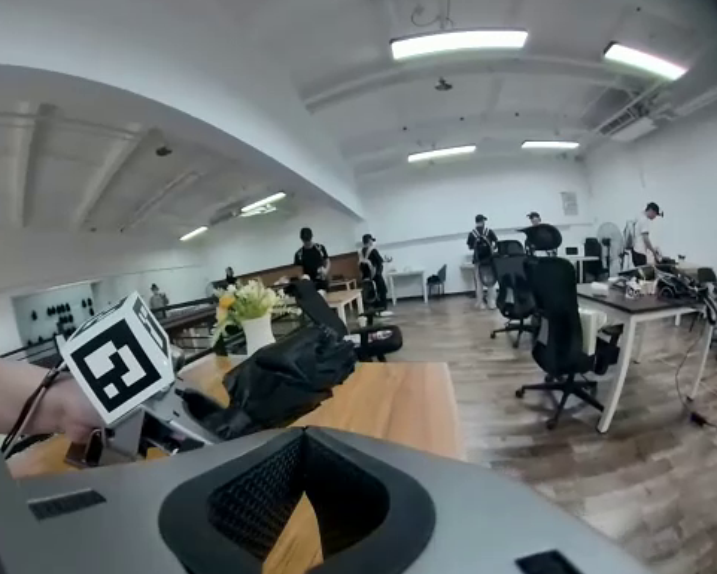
Looking at this photo, what's the depth of the point @ column 283, row 366? In feet, please.

Looks like 0.6 ft.

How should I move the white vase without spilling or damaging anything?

Grip the vase gently around its body and keep it upright so the flowers don't tip out.

Which one's further back, the point at column 194, row 264 or the point at column 307, row 380?

That's the point at column 194, row 264.

What depth would a depth sensor at the camera report for the point at column 436, row 425? In feet, please.

That's 1.4 ft.

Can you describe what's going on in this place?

This is a bright indoor workspace with white walls, long ceiling lights and a wood-look floor. Several people are standing around desks in the background, and there are black office chairs on the right. In the foreground, a wooden table holds a vase of flowers and a crumpled black item.

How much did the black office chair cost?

I can't tell its price from a photo.

